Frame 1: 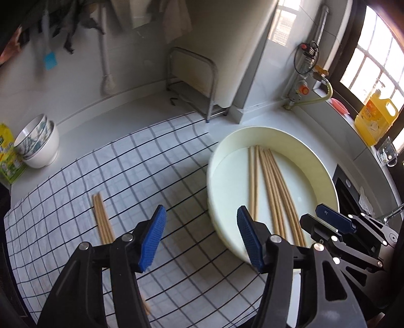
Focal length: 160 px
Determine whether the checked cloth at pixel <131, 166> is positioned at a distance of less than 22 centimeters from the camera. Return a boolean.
false
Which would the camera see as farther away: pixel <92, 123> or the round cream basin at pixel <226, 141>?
pixel <92, 123>
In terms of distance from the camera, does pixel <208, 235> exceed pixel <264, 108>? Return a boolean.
false
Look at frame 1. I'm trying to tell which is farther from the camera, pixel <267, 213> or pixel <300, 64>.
pixel <300, 64>
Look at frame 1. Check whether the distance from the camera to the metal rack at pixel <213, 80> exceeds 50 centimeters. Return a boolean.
false
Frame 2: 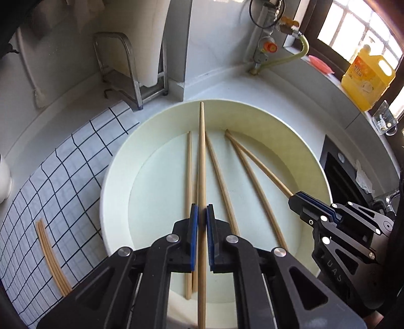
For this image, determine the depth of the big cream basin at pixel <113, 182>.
14.7 centimeters
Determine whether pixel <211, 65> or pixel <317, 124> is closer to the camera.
pixel <211, 65>
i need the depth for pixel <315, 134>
33.9 centimeters
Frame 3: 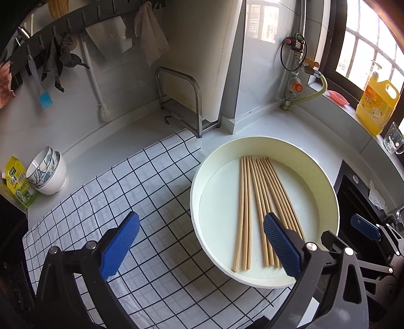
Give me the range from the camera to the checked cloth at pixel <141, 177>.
34.5 centimeters
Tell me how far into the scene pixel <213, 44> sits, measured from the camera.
22.8 centimeters
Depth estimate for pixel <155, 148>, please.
36.0 centimeters
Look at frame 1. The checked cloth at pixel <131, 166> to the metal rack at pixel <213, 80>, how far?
25.7 centimeters
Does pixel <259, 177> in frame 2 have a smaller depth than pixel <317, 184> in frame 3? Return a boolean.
true
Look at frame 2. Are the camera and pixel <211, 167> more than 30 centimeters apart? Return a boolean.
false
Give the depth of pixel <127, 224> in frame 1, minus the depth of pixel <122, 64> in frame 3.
-8.8 centimeters
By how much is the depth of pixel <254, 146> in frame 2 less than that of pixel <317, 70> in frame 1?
8.8 centimeters
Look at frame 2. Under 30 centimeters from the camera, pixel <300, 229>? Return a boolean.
true
